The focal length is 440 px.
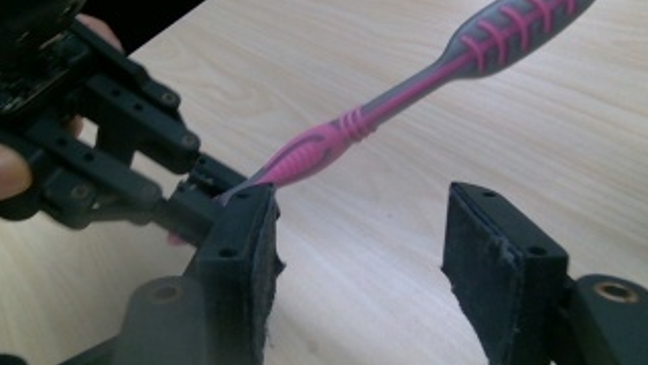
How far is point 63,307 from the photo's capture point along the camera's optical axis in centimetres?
29.1

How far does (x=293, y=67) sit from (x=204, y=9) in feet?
0.661

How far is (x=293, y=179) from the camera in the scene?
145 mm

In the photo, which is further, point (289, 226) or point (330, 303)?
point (289, 226)

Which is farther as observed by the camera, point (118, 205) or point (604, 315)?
point (118, 205)

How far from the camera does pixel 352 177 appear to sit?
0.286 metres

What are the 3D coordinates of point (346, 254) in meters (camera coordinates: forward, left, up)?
(0.251, -0.013, -0.041)

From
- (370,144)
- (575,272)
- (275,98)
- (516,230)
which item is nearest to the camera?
(516,230)

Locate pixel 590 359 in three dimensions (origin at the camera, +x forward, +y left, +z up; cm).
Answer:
(6.1, -3.7, -2.5)

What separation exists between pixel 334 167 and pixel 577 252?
0.150m

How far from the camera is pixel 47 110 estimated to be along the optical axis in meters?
0.159

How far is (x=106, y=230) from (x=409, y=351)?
238mm

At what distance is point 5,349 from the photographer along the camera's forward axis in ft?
0.926

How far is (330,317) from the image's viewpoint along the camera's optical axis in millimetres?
230

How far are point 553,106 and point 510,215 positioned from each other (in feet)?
0.726

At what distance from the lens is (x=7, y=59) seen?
0.474ft

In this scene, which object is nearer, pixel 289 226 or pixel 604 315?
pixel 604 315

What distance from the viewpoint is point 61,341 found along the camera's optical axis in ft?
0.894

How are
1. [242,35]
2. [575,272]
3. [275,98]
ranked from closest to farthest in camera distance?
[575,272]
[275,98]
[242,35]

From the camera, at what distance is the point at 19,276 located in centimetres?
32.3

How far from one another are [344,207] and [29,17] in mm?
183

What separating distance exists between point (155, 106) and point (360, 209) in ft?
0.438

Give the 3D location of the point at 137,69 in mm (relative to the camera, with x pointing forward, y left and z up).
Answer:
(182, 77, 46)
